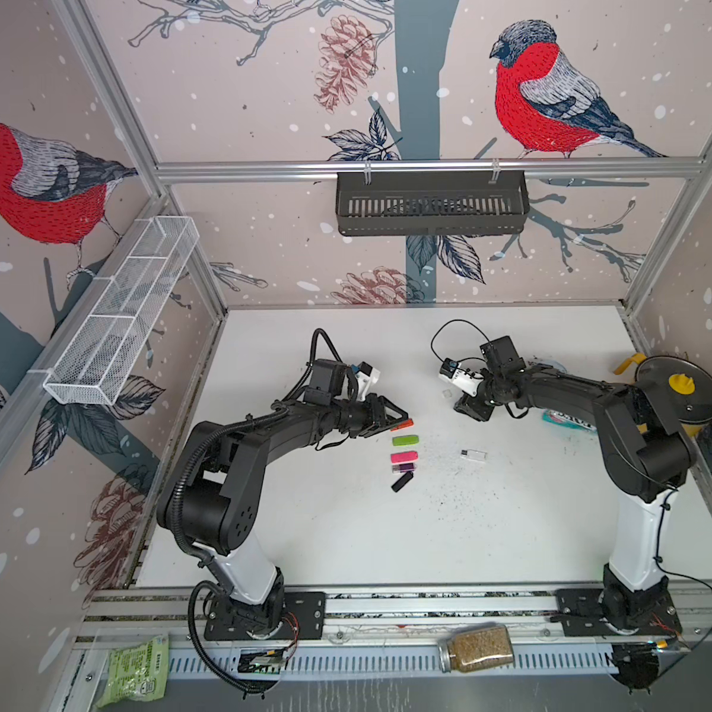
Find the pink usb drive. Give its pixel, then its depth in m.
(396, 457), 0.933 m
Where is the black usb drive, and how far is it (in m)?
(400, 483), 0.899 m
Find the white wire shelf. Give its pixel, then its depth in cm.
(92, 374), 70.3 cm
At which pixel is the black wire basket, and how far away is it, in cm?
(368, 203), 96.0 cm
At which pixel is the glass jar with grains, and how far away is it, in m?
(477, 648), 0.676 m
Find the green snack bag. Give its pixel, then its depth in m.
(146, 664), 0.699 m
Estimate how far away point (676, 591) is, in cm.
78.0
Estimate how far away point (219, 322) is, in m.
1.276
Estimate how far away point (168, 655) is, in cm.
70.8
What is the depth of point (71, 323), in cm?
71.1
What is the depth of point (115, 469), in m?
0.843
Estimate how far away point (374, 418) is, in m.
0.808
